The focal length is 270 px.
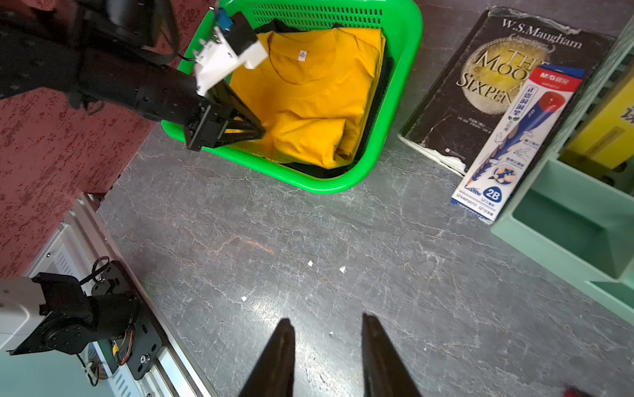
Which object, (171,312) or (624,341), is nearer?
(624,341)

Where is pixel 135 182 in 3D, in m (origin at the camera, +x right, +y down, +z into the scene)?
(-0.383, -0.033, 0.575)

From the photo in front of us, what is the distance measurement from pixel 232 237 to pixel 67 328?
8.85 inches

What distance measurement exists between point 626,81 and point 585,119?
69 millimetres

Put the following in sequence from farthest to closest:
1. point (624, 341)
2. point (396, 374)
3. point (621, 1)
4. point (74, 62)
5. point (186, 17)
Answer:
point (186, 17), point (621, 1), point (624, 341), point (74, 62), point (396, 374)

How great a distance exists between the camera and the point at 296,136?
388 millimetres

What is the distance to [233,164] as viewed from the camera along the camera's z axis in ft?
1.60

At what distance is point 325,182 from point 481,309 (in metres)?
0.22

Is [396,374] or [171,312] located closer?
[396,374]

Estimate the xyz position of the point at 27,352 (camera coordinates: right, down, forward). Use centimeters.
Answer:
(-35.3, 17.5, 34.8)

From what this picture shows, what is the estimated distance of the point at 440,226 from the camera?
1.114ft

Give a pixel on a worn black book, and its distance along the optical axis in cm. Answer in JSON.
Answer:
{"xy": [496, 69], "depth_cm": 34.0}

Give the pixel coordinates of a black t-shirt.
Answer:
(386, 69)

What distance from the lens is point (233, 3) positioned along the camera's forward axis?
45.8cm

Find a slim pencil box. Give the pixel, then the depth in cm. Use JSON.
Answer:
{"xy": [518, 132], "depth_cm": 29.7}

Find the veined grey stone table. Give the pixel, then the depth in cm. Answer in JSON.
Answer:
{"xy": [318, 236], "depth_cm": 39.7}

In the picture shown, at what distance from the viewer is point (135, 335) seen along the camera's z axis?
460 millimetres

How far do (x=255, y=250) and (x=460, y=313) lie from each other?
0.957ft

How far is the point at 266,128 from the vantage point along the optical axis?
0.43 m

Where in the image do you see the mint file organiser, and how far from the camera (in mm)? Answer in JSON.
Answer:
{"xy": [608, 216], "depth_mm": 245}

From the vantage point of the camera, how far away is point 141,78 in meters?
0.28

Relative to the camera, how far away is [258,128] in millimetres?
383
